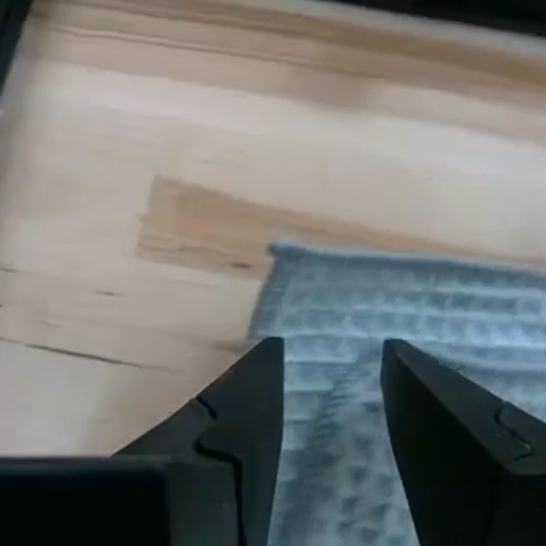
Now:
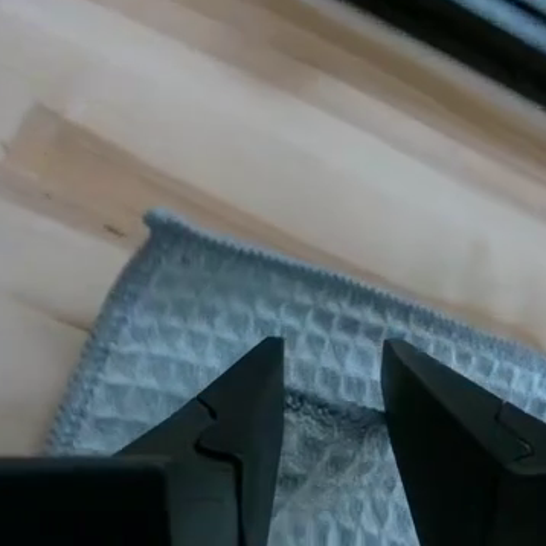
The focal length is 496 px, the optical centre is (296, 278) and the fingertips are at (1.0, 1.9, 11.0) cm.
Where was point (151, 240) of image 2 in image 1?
[277, 266]
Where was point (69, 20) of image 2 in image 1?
[164, 102]
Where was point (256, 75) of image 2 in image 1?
[325, 101]
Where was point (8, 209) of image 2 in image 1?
[155, 267]
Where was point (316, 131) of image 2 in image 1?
[390, 136]
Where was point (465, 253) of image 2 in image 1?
out of view
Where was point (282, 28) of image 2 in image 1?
[337, 52]
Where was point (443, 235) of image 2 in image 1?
[536, 200]
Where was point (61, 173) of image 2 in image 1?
[190, 228]
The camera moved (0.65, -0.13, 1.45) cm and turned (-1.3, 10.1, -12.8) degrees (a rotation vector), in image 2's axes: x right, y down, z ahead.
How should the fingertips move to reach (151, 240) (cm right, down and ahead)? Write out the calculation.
Same point in image 1: (277, 266)
Lens distortion: small
Corrected for the turn = (277, 266) rotated by (1.3, -10.1, 12.8) degrees = (193, 241)
Parallax in x = 193 - 151 = 42 px
Pixels from centre = 193 - 296 = -103 px
Depth = (focal length * move right - pixels from centre * move ahead) / parallax = (496 * 0.65 - (-103) * 1.45) / 42 = (322.4 - (-149.35)) / 42 = 471.75 / 42 = 11.2 cm
Right of the camera = (x - centre x) * depth / focal length = (151 - 296) * 11.2 / 496 = -3.3 cm
Down from the camera = (y - centre y) * depth / focal length = (240 - 278) * 11.2 / 496 = -0.9 cm
Offset = (right, down, depth) - fingertips = (-3.3, -0.9, 11.2) - (1.0, 1.9, 11.0) = (-4.3, -2.8, 0.2) cm
Would the fingertips close on that exact spot? no
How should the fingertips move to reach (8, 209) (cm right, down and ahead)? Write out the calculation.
Same point in image 1: (155, 267)
Lens distortion: small
Corrected for the turn = (155, 267) rotated by (1.3, -10.1, 12.8) degrees = (63, 211)
Parallax in x = 63 - 8 = 55 px
Pixels from centre = 63 - 296 = -233 px
Depth = (focal length * move right - pixels from centre * move ahead) / parallax = (496 * 0.65 - (-233) * 1.45) / 55 = (322.4 - (-337.85)) / 55 = 660.25 / 55 = 12.0 cm
Right of the camera = (x - centre x) * depth / focal length = (8 - 296) * 12.0 / 496 = -7.0 cm
Down from the camera = (y - centre y) * depth / focal length = (209 - 278) * 12.0 / 496 = -1.7 cm
Offset = (right, down, depth) - fingertips = (-7.0, -1.7, 12.0) - (1.0, 1.9, 11.0) = (-8.0, -3.6, 1.0) cm
Would the fingertips close on that exact spot? no
